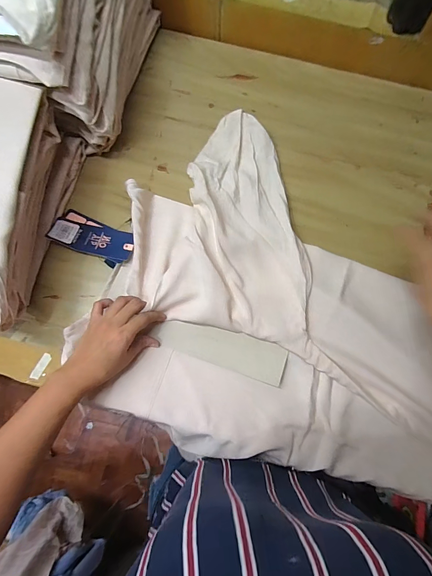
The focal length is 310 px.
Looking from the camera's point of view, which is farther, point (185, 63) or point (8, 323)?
point (185, 63)

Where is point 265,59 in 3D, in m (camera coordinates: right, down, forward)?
(0.085, -0.389, 0.527)

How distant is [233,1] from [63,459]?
1394 millimetres

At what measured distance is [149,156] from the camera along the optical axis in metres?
0.482

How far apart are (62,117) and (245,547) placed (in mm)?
508

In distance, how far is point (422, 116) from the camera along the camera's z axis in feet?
1.643

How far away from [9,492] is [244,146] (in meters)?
0.500

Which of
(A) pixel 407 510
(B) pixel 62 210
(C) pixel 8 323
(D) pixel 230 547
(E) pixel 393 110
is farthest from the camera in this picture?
(A) pixel 407 510

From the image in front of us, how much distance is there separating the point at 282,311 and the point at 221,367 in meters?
0.110

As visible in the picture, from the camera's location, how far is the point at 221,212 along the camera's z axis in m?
0.436

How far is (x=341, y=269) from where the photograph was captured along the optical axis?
43.2cm

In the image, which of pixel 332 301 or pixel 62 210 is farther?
pixel 62 210

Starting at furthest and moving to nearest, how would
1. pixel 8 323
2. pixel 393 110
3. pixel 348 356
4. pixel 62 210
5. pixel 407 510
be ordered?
1. pixel 407 510
2. pixel 393 110
3. pixel 62 210
4. pixel 348 356
5. pixel 8 323

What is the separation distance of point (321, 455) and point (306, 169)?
0.402 meters

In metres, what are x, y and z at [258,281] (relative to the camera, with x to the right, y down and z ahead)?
(0.058, -0.009, 0.419)

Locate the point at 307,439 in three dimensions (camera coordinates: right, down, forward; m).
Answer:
(0.115, 0.190, 0.389)

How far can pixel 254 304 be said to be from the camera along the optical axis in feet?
1.339

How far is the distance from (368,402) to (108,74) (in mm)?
532

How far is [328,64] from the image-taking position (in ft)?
1.728

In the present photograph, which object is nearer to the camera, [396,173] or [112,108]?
[112,108]

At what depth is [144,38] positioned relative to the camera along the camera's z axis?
0.497 meters

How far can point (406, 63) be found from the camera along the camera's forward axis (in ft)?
1.641

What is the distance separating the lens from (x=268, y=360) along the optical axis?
40.6 centimetres
